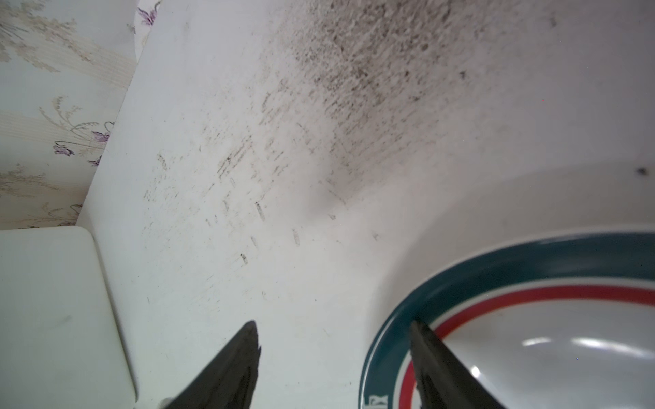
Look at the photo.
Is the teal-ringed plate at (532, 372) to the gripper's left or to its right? It's right for the teal-ringed plate at (532, 372).
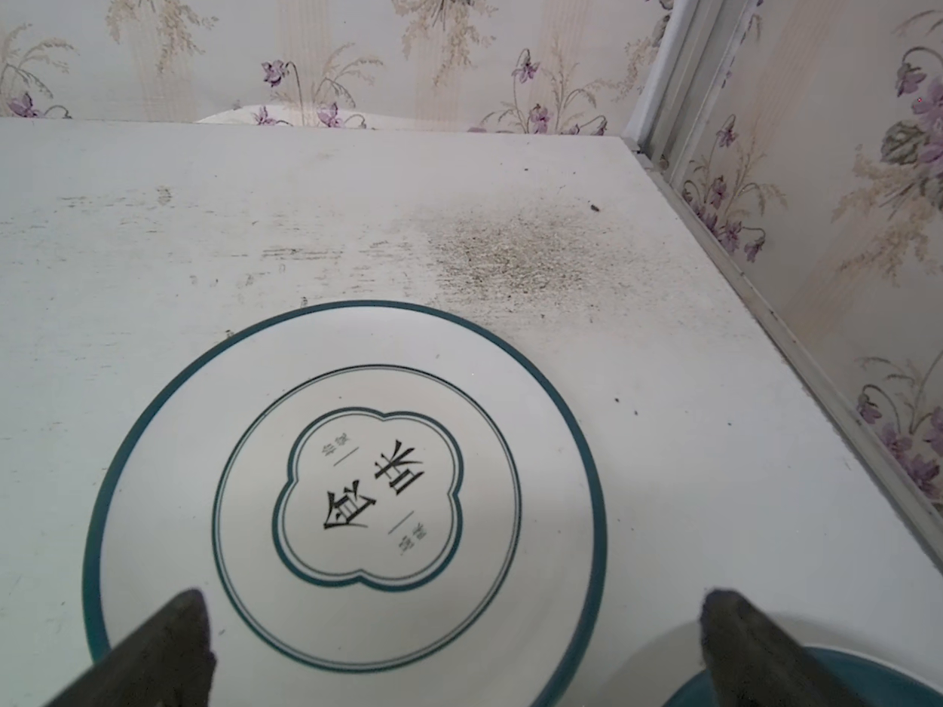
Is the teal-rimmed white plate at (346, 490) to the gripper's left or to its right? It's left for the teal-rimmed white plate at (346, 490).
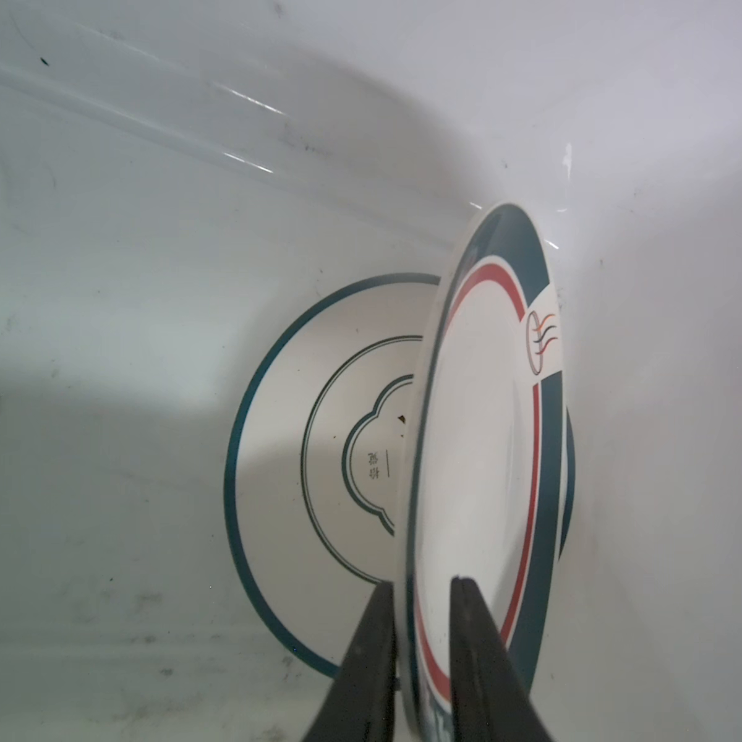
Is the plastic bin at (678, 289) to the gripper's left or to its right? It's right for the plastic bin at (678, 289).
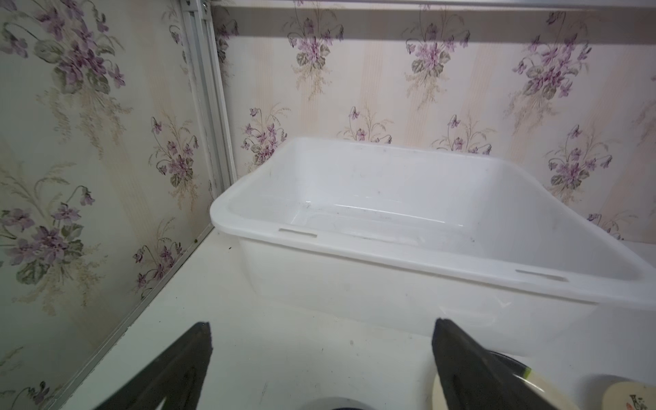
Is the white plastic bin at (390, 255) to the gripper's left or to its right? It's right for the white plastic bin at (390, 255).
